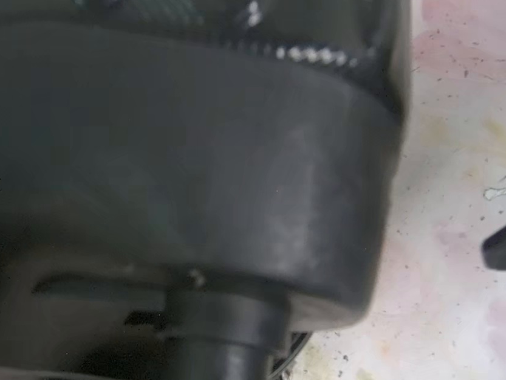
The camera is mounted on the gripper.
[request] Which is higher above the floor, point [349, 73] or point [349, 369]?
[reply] Point [349, 73].
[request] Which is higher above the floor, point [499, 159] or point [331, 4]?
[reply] Point [331, 4].
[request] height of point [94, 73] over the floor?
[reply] 220 mm.
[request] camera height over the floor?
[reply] 265 mm.
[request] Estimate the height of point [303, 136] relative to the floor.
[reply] 218 mm.
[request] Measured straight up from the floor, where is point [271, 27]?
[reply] 222 mm.
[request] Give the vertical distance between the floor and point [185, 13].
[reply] 223 mm.
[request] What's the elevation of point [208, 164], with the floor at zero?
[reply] 219 mm.
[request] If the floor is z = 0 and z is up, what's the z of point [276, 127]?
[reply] 219 mm.
